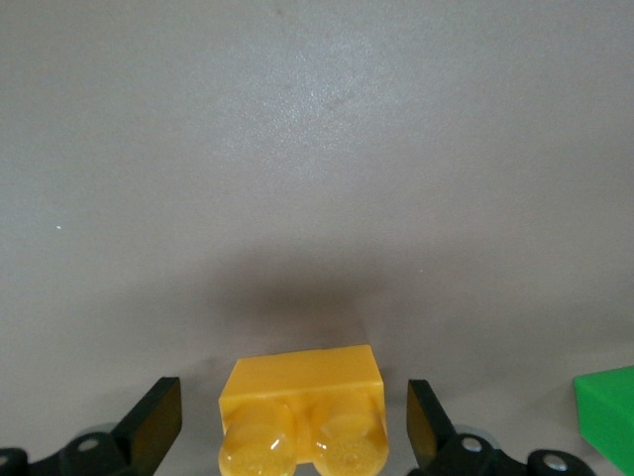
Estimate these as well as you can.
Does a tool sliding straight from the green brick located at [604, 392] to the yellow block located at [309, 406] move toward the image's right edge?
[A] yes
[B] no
B
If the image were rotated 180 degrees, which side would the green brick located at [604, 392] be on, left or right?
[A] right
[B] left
B
